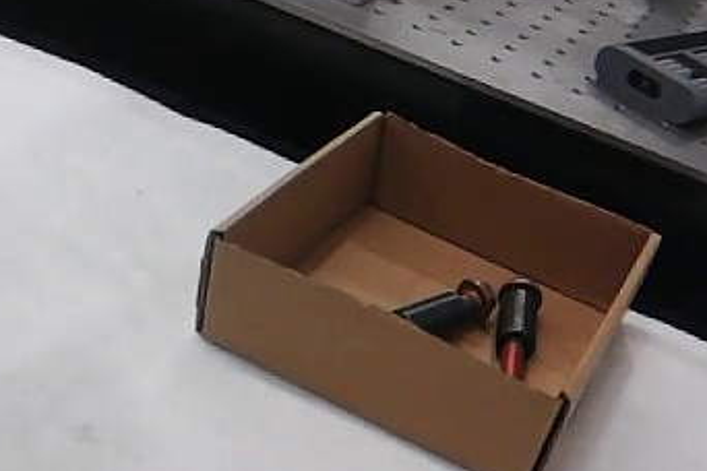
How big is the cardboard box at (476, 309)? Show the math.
Actual span ≈ 15.2 cm
Endpoints: (258, 200), (594, 368)
Apparent span = sqrt((594 - 258)^2 + (368 - 200)^2) = 376 px
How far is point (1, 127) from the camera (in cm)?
50.5
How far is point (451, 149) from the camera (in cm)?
49.3
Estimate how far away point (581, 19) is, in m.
0.670
